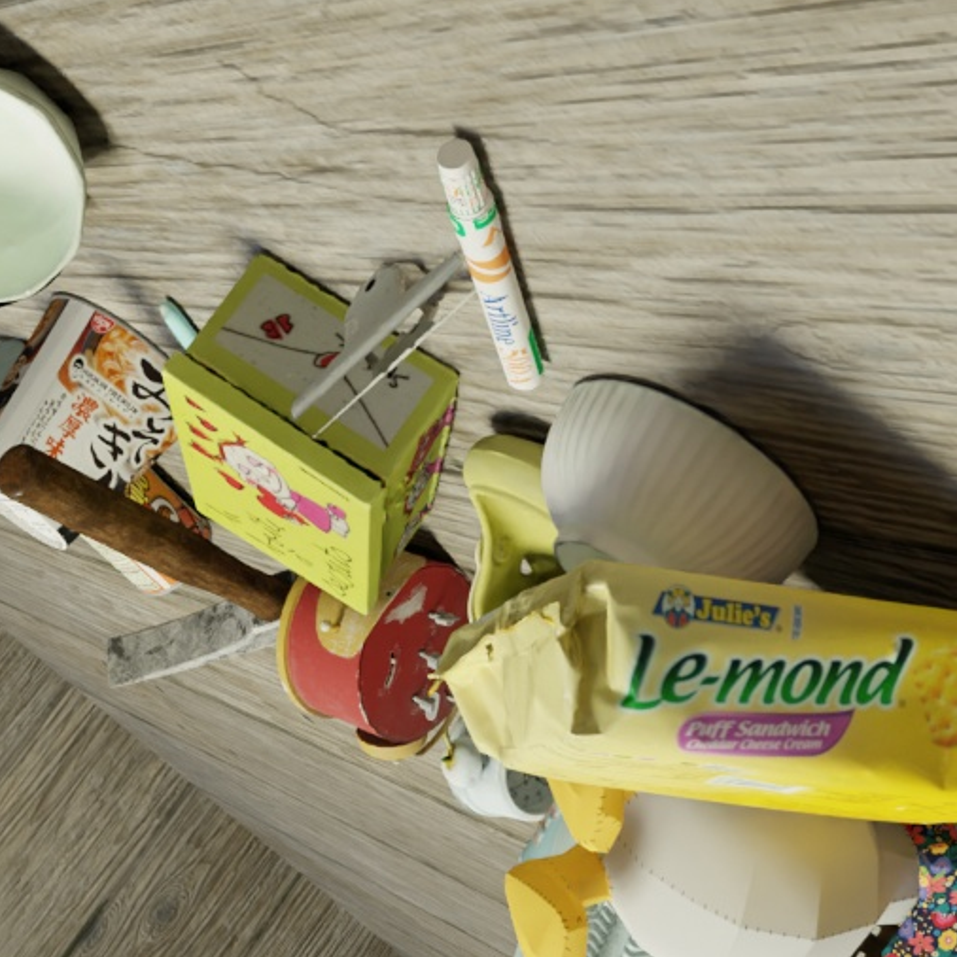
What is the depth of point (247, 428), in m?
0.850
